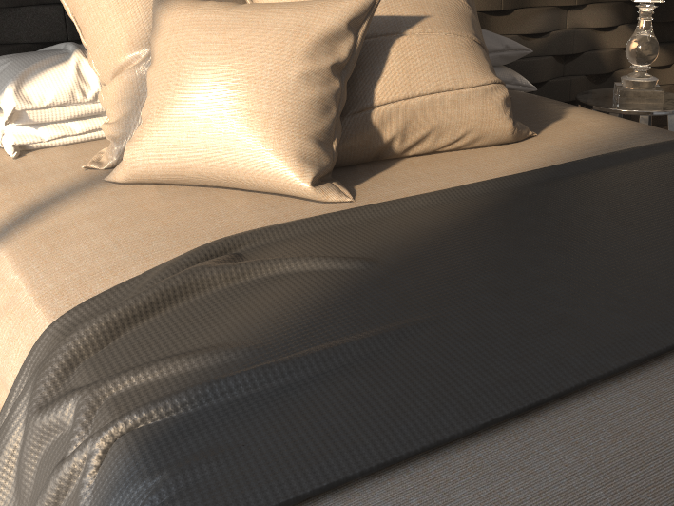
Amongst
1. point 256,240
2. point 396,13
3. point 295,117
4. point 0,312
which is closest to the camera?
point 256,240

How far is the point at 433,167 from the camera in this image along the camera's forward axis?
5.94 ft

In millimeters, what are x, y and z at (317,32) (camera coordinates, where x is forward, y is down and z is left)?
(1636, -431, 36)

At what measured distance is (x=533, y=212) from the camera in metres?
1.47

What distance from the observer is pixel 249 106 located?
1.59 m

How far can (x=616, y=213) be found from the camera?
1.46 meters

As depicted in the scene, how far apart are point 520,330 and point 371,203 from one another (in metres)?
0.58

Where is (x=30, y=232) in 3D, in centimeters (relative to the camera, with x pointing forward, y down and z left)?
(162, -4, 57)

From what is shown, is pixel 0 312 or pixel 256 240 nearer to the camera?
pixel 256 240

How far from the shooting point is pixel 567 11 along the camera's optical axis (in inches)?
133

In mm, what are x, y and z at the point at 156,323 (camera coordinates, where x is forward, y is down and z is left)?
(1178, 97, 246)

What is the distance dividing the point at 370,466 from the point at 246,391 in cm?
20

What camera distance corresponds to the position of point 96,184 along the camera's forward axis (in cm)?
178

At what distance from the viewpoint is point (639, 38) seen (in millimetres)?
3019

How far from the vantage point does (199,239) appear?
4.80ft

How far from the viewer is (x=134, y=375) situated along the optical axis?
106 cm

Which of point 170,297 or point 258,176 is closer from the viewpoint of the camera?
point 170,297

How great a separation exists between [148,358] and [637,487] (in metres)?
0.62

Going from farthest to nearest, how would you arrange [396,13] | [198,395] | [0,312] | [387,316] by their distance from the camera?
[396,13], [0,312], [387,316], [198,395]

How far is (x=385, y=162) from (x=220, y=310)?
2.56 ft

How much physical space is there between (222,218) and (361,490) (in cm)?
78

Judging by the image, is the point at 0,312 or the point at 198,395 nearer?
the point at 198,395

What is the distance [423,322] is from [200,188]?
0.75 m
